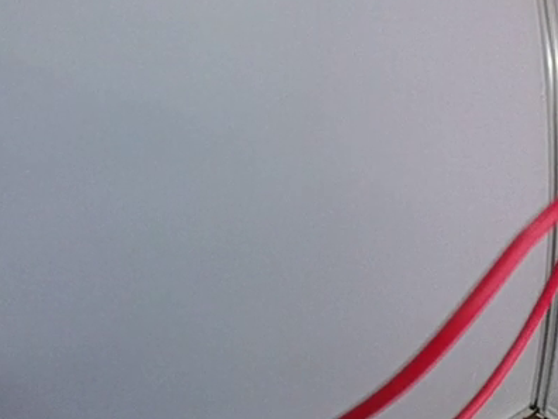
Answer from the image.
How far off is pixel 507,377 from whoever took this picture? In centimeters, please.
roughly 82.5 centimeters

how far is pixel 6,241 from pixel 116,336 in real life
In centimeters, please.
roughly 17.1 centimeters

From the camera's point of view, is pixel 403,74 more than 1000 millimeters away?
no

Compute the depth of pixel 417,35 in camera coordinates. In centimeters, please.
roughly 63.2 centimeters

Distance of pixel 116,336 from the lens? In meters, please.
roughly 0.531 meters

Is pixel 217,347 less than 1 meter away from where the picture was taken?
yes

